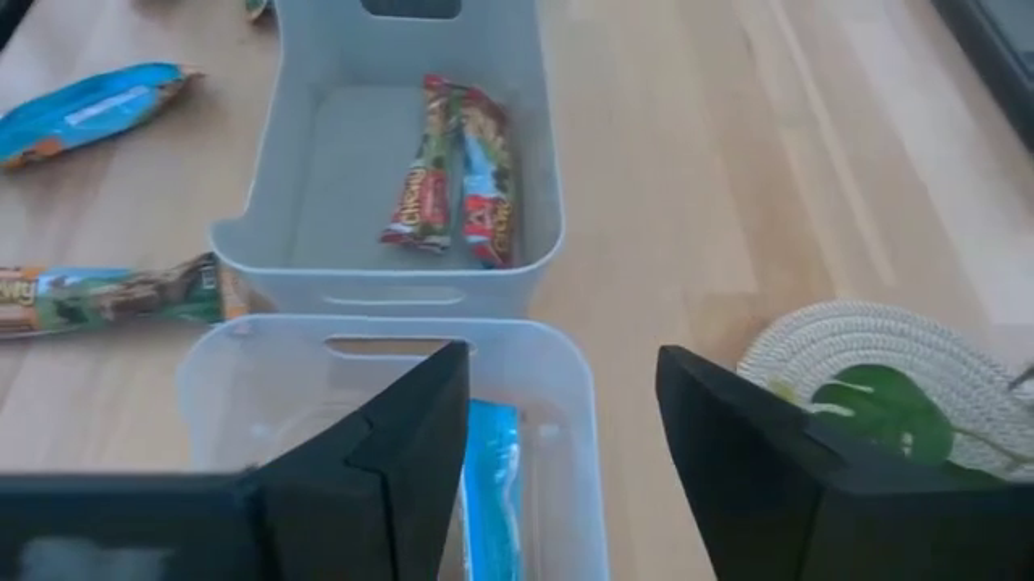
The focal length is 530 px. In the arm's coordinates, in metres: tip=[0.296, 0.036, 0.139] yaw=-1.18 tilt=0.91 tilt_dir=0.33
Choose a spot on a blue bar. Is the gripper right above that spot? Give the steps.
Blue bar: pixel (490, 484)
Where the gripper would land: (519, 496)
Error right in the picture ≈ -0.012 m
Error up in the picture ≈ 0.004 m
Picture right, in the arm's axes = (cos(yaw), sin(yaw)) = (cos(-1.18), sin(-1.18)) = (0.381, -0.925)
Picture up, in the arm's axes = (-sin(yaw), cos(yaw)) = (0.925, 0.381)
Move = error right * picture right + error up * picture up = -0.012 * (0.381, -0.925) + 0.004 * (0.925, 0.381) = (-0.001, 0.013) m
Target = tip + move = (0.296, 0.036) + (-0.001, 0.013) = (0.295, 0.049) m
Length of the move = sqrt((-0.001)^2 + 0.013^2) = 0.013 m
Lined up (within 0.02 m)? 0.013 < 0.02, so yes
